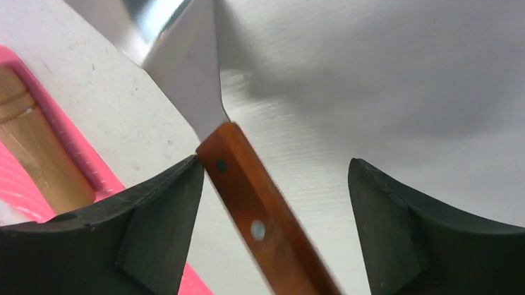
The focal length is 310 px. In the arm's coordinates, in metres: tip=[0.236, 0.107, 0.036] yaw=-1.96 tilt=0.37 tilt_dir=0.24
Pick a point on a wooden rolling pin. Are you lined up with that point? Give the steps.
Wooden rolling pin: pixel (14, 118)
Spot straight below the gripper: (275, 162)
Error right in the image ≈ -0.173 m
Error up in the image ≈ -0.005 m (measured parallel to the ground, though from here the point appears above the landing spot)
Image right, in the arm's axes = (cos(yaw), sin(yaw)) = (cos(-1.96), sin(-1.96)) = (-0.379, -0.925)
Image up, in the arm's axes = (-sin(yaw), cos(yaw)) = (0.925, -0.379)
Move = error right * image right + error up * image up = -0.173 * (-0.379, -0.925) + (-0.005) * (0.925, -0.379) = (0.061, 0.162) m
Goal = tip + move = (0.236, 0.107) + (0.061, 0.162) = (0.297, 0.269) m
Distance to move = sqrt(0.061^2 + 0.162^2) = 0.173 m
Lined up (within 0.02 m)? 0.173 >= 0.02, so no
